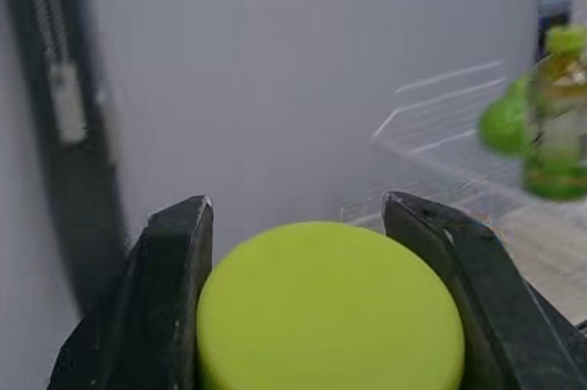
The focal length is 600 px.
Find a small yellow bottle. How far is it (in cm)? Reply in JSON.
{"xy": [331, 329], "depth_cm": 6.8}
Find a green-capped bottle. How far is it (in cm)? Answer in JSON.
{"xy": [566, 86], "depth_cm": 52.0}
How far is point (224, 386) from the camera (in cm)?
6.4
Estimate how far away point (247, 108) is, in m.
0.777
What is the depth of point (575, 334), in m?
0.064
